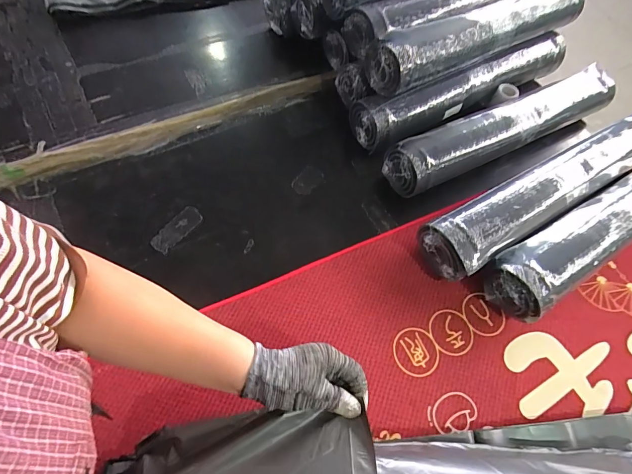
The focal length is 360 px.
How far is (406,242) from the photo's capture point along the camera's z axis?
2.109ft

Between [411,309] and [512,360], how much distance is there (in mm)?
166

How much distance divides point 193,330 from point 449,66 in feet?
2.051

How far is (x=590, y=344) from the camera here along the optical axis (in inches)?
22.44

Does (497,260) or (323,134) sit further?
(323,134)

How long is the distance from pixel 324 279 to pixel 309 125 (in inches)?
13.77

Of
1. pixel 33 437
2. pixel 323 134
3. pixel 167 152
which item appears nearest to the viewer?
pixel 33 437

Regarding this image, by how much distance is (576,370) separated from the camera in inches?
21.74

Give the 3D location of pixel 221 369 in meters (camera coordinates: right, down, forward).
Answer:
(-0.096, 0.135, 0.384)

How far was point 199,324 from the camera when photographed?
0.395m

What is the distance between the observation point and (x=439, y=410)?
1.723ft

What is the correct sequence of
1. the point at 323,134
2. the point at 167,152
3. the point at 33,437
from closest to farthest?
the point at 33,437 < the point at 167,152 < the point at 323,134

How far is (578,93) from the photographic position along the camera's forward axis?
27.33 inches

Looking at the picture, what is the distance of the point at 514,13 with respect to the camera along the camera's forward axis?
2.124 feet

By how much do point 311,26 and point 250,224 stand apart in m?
0.455

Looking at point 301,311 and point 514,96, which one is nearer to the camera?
point 301,311

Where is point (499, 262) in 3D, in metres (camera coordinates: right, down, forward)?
(0.283, 0.037, 0.551)

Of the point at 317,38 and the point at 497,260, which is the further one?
the point at 317,38

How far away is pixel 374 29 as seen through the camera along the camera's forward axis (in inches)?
25.19

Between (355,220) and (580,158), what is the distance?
1.363ft

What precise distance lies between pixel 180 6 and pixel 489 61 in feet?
2.254

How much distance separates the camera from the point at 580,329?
22.83 inches

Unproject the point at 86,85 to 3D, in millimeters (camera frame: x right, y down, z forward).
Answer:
(-463, -309, 723)
